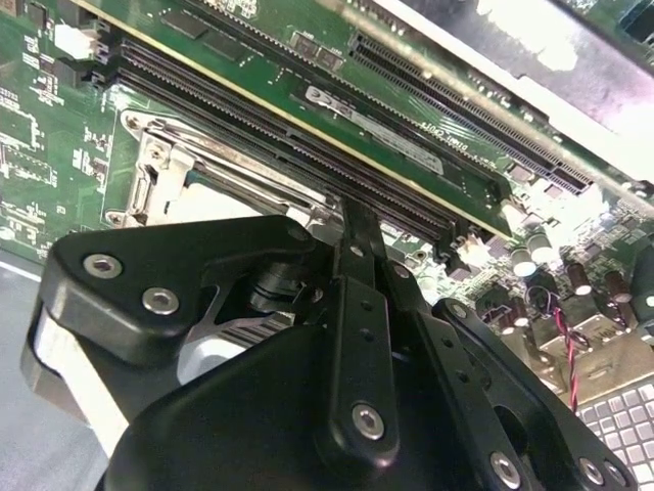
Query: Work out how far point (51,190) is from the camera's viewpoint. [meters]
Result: 0.183 meters
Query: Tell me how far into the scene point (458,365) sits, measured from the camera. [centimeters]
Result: 8.8 centimeters
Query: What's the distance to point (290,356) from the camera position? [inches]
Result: 3.1 inches
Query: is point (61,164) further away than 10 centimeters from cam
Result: yes
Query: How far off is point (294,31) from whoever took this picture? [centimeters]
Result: 12.3 centimeters
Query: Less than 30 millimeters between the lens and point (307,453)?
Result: no
